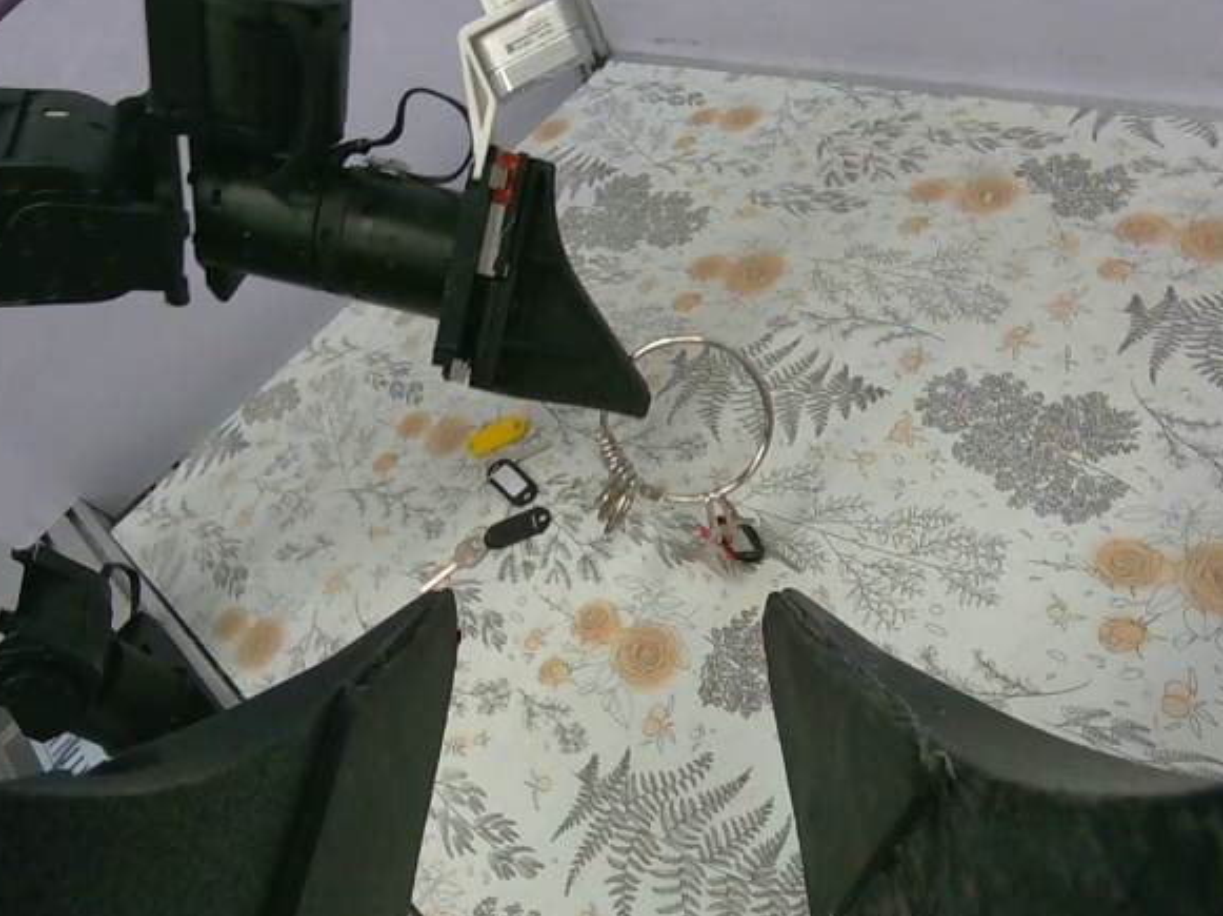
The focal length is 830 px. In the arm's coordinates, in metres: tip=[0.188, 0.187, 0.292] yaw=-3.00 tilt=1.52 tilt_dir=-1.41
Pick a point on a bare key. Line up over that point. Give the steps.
Bare key: pixel (470, 554)
Going straight down, the gripper lands at: (843, 908)
Error right in the image ≈ -0.210 m
Error up in the image ≈ 0.231 m
Image right, in the arm's axes = (cos(yaw), sin(yaw)) = (cos(-3.00), sin(-3.00)) = (-0.990, -0.141)
Image up, in the arm's axes = (-sin(yaw), cos(yaw)) = (0.141, -0.990)
Move = error right × image right + error up × image up = -0.210 × (-0.990, -0.141) + 0.231 × (0.141, -0.990) = (0.240, -0.199) m
Target = tip + move = (0.188, 0.187) + (0.240, -0.199) = (0.428, -0.012) m
Length of the move = √(0.240² + (-0.199)²) = 0.312 m
Lined up before the move (within 0.02 m)? 0.312 ≥ 0.02, so no
